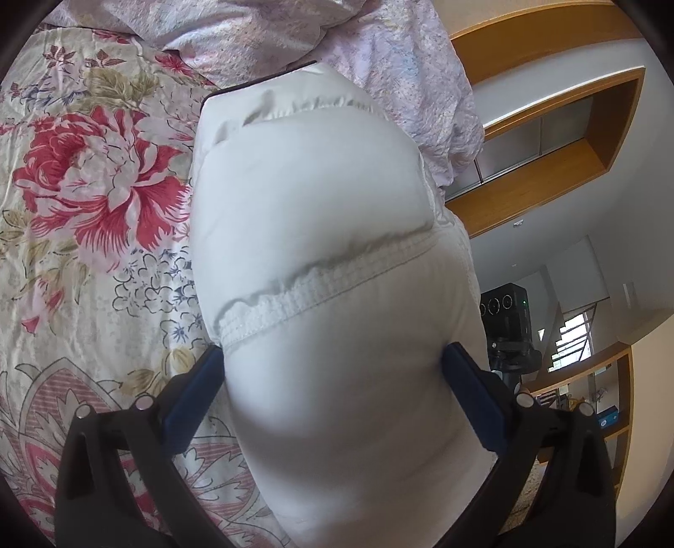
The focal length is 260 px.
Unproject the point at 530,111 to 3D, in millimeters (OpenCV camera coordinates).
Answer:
(617, -522, 519)

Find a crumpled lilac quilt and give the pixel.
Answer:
(337, 46)

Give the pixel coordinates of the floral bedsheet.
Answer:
[84,210]

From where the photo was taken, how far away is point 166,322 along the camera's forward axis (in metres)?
0.110

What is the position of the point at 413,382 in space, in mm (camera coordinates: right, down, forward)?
(33, 45, 100)

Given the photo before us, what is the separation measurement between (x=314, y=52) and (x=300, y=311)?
1.141 feet

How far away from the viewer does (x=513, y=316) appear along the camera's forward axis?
0.875ft

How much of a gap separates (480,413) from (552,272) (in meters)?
3.489

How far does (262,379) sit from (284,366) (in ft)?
0.036

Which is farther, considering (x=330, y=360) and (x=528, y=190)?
(x=528, y=190)

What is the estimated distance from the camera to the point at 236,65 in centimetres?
18.8

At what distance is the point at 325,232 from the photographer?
10.1 cm

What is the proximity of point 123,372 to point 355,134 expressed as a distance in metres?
0.157

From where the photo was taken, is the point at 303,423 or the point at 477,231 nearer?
the point at 303,423

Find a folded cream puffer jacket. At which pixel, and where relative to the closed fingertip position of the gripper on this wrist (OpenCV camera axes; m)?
[319,235], offset (-0.006, -0.050, -0.030)

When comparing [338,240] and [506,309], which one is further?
[506,309]

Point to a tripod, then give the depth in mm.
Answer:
(514,359), 238 mm

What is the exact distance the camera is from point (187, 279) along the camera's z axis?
0.421ft

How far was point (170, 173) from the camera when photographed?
0.450 feet

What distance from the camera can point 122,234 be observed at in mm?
101

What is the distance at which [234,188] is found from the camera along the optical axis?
103 millimetres
